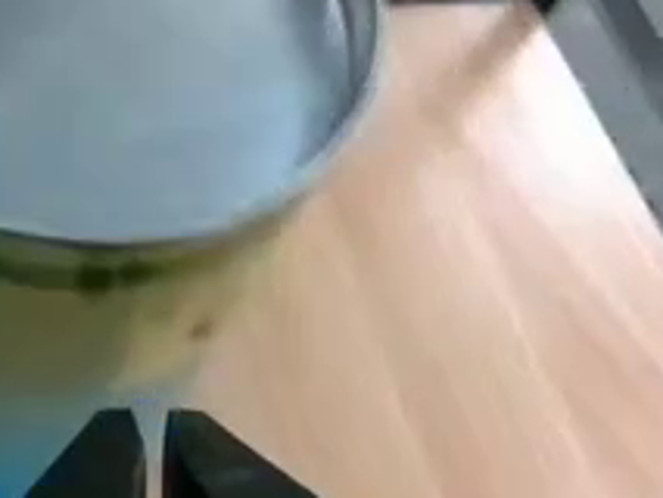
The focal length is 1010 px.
Prompt: Give me the range from the camera to the surface at (250, 337).
Response: 20.2 cm

Prompt: Along the viewing direction, how far away is the surface at (281, 303)?
Response: 21.0 cm

Prompt: What's farther from the viewpoint: the surface at (533, 70) or the surface at (278, 269)?
Response: the surface at (533, 70)

Prompt: For this image, determine the depth of the surface at (558, 154).
Response: 25.8 cm

Prompt: the camera and the surface at (325, 493) less than 15 cm apart? Return a boolean.
Response: false

Prompt: How far is the surface at (250, 337) to the surface at (222, 347)?
Response: 0.6 cm

Prompt: Could you estimate how far the surface at (222, 347) is from the camera?
Response: 19.9 cm

